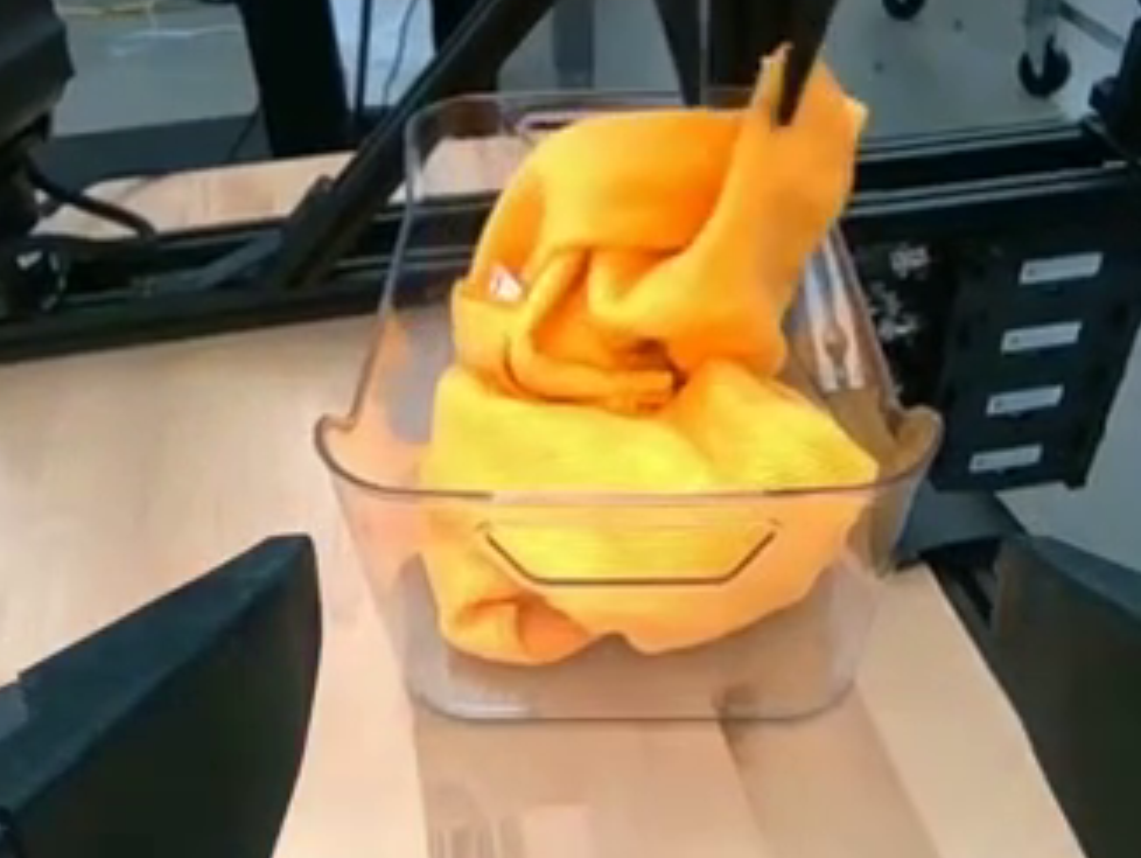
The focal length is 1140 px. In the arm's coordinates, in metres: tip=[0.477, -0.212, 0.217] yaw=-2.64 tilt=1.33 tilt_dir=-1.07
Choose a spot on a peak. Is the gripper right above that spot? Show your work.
Peak: pixel (806, 120)
Spot straight below the gripper: below the picture
Error right in the picture ≈ 0.066 m
Error up in the picture ≈ 0.259 m
Picture right, in the arm's axes = (cos(yaw), sin(yaw)) = (cos(-2.64), sin(-2.64)) = (-0.877, -0.481)
Picture up, in the arm's axes = (-sin(yaw), cos(yaw)) = (0.481, -0.877)
Move = error right * picture right + error up * picture up = 0.066 * (-0.877, -0.481) + 0.259 * (0.481, -0.877) = (0.067, -0.259) m
Goal = tip + move = (0.477, -0.212) + (0.067, -0.259) = (0.544, -0.471) m
Distance to move = sqrt(0.067^2 + (-0.259)^2) = 0.268 m
Lined up (within 0.02 m)? 0.268 >= 0.02, so no
